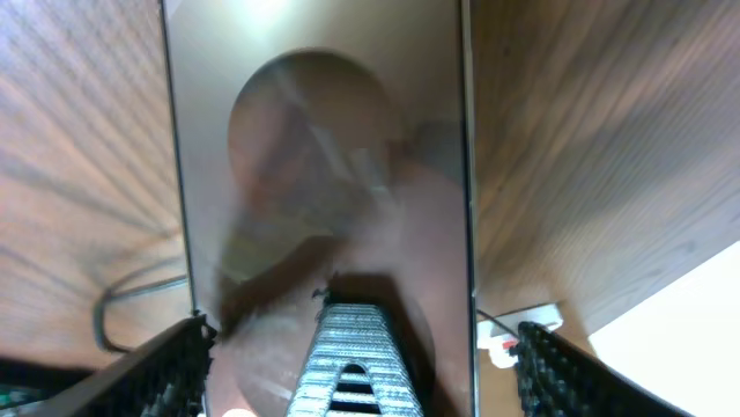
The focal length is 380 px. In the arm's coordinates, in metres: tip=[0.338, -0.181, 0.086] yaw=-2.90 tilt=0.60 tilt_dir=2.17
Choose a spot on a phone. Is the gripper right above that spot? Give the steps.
Phone: at (322, 218)
Where the gripper would land: (369, 342)
Gap right in the image ≈ -0.006 m
Gap up in the image ≈ 0.017 m
Image right, in the arm's axes = (cos(yaw), sin(yaw)) = (cos(-2.90), sin(-2.90)) = (-0.971, -0.239)
Image up, in the arm's axes = (-sin(yaw), cos(yaw)) = (0.239, -0.971)
Move = gap right × image right + gap up × image up = -0.006 × (-0.971, -0.239) + 0.017 × (0.239, -0.971) = (0.010, -0.015) m
Target = tip + move = (0.338, -0.181) + (0.010, -0.015) = (0.348, -0.196) m
Length of the move = √(0.010² + (-0.015)²) = 0.018 m
Lined up (within 0.02 m)? 0.018 < 0.02, so yes
